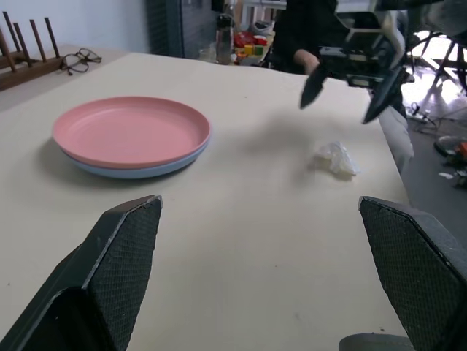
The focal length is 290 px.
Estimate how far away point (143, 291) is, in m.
0.083
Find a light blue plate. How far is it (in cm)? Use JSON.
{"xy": [156, 171], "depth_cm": 30.5}
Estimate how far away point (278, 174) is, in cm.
34.9
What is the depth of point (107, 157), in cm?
33.7
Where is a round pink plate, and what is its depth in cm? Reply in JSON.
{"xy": [127, 131], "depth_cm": 39.1}
